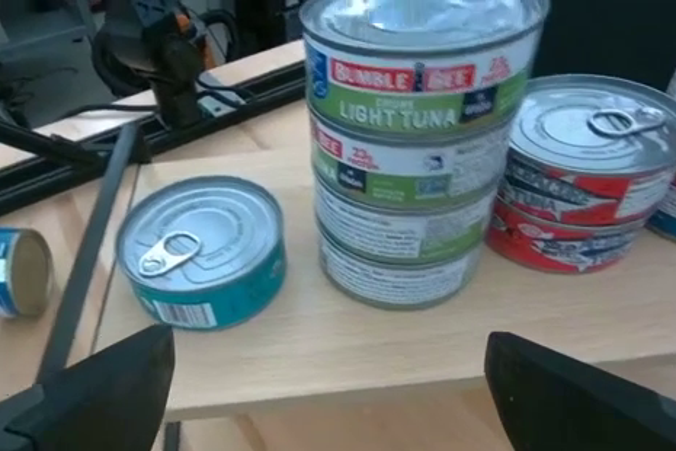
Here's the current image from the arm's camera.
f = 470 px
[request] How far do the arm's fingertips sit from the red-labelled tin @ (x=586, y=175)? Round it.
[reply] 15 cm.
